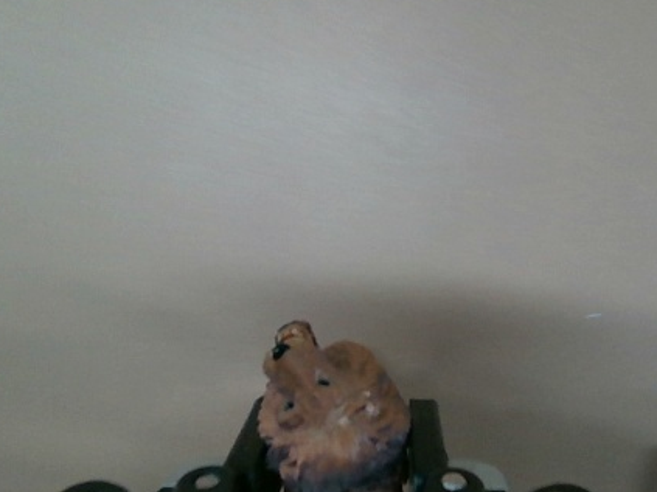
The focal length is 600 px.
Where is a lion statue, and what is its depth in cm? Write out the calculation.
Position in the image: (330, 405)
Opposite edges: (267, 450), (405, 442)
Size in the image = √((405 − 267)² + (450 − 442)²) = 138 px
Real size ≈ 3.0 cm
Distance = focal length × real size / size in the image = 600 × 3.0 / 138 = 13.0 cm
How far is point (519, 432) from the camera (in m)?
0.24
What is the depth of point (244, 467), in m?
0.12
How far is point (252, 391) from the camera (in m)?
0.24
